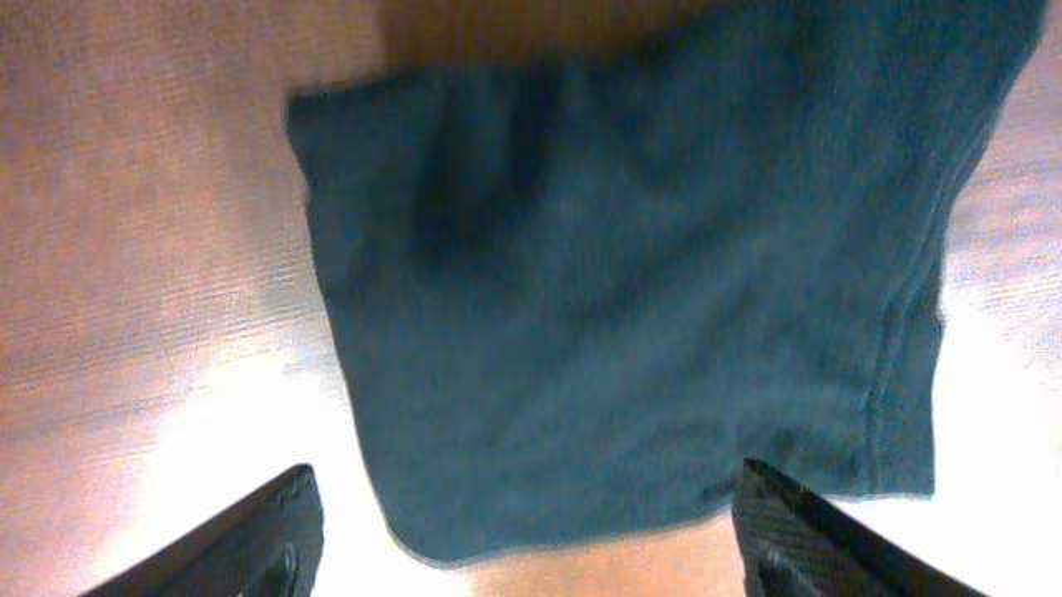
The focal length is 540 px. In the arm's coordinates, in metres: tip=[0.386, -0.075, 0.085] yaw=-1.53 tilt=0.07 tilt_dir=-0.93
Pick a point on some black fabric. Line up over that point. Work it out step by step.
Black fabric: pixel (628, 234)
Spot straight below the gripper: (514, 292)
Offset right in the image ≈ 0.037 m
Offset up in the image ≈ 0.020 m
Image right, in the arm's axes = (cos(yaw), sin(yaw)) = (cos(-1.53), sin(-1.53)) = (0.041, -0.999)
Image up, in the arm's axes = (-sin(yaw), cos(yaw)) = (0.999, 0.041)
Move = offset right * image right + offset up * image up = 0.037 * (0.041, -0.999) + 0.020 * (0.999, 0.041) = (0.021, -0.036) m
Goal = tip + move = (0.386, -0.075) + (0.021, -0.036) = (0.407, -0.111) m
Distance to move = sqrt(0.021^2 + (-0.036)^2) = 0.042 m
Lined up already (within 0.02 m)? 0.042 >= 0.02, so no
